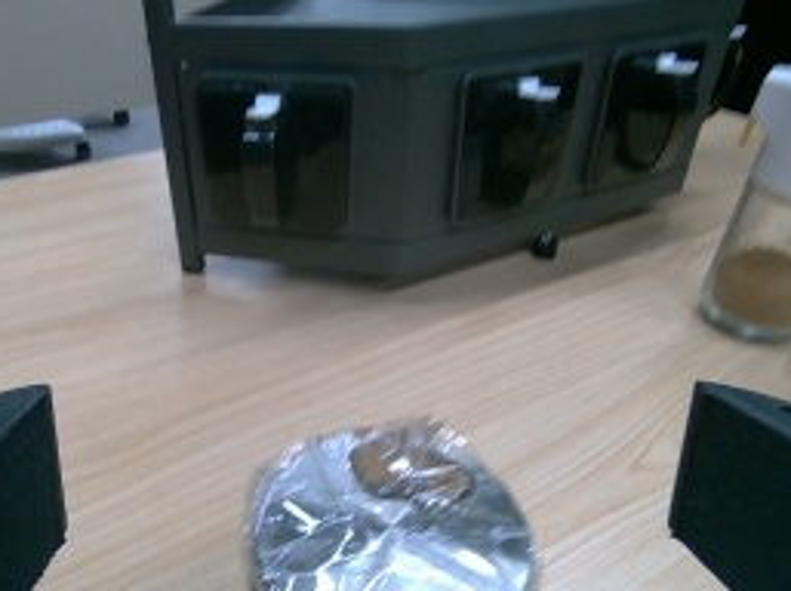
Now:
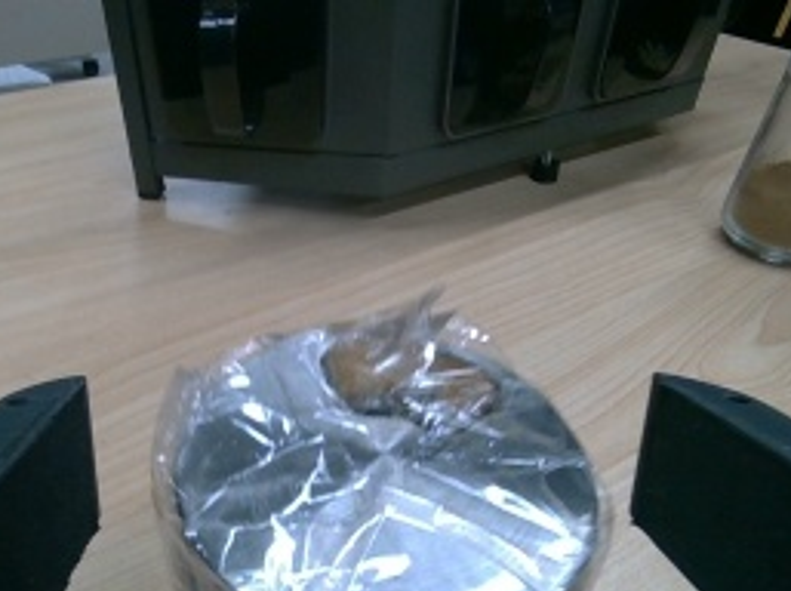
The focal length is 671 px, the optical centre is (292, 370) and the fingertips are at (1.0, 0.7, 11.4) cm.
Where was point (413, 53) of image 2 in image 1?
[424, 157]
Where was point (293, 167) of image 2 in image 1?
[321, 250]
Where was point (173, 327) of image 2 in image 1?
[215, 393]
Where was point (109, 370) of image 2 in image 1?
[161, 431]
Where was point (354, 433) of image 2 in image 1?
[371, 513]
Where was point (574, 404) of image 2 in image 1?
[562, 467]
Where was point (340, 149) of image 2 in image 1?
[361, 235]
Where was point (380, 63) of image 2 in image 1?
[394, 165]
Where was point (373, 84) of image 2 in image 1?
[389, 182]
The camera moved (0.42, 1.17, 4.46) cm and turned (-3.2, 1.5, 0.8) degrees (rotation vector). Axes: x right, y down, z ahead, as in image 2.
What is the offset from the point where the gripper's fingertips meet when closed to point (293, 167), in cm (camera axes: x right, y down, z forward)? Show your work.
In image 1: (321, 250)
Lens distortion: small
Without the rotation = (321, 250) rotated by (3.2, -1.5, -0.8) degrees = (302, 211)
Disparity in y = 211 − 167 = 44 px
Pixels from centre = 211 − 370 = -159 px
Depth = (focal length × move down − pixels from centre × move ahead) / disparity = (671 × 1.17 − (-159) × 4.46) / 44 = (785.07 − (-709.14)) / 44 = 1494.21 / 44 = 34.0 cm
Right of the camera = (x − centre x) × depth / focal length = (293 − 292) × 34.0 / 671 = 0.1 cm
Down from the camera = (y − centre y) × depth / focal length = (167 − 370) × 34.0 / 671 = -10.3 cm
From the fingertips = (right, down, depth) − fingertips = (0.1, -10.3, 34.0) − (1.0, 0.7, 11.4) = (-0.9, -11.0, 22.6) cm
Between the fingers? no
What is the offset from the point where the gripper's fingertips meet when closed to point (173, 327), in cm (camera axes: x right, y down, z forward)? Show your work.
In image 1: (215, 393)
Lens distortion: small
Without the rotation = (215, 393) rotated by (3.2, -1.5, -0.8) degrees = (197, 357)
Disparity in y = 357 − 327 = 30 px
Pixels from centre = 357 − 370 = -13 px
Depth = (focal length × move down − pixels from centre × move ahead) / disparity = (671 × 1.17 − (-13) × 4.46) / 30 = (785.07 − (-57.98)) / 30 = 843.05 / 30 = 28.1 cm
Right of the camera = (x − centre x) × depth / focal length = (173 − 292) × 28.1 / 671 = -5.0 cm
Down from the camera = (y − centre y) × depth / focal length = (327 − 370) × 28.1 / 671 = -1.8 cm
From the fingertips = (right, down, depth) − fingertips = (-5.0, -1.8, 28.1) − (1.0, 0.7, 11.4) = (-6.0, -2.5, 16.7) cm
Between the fingers? no
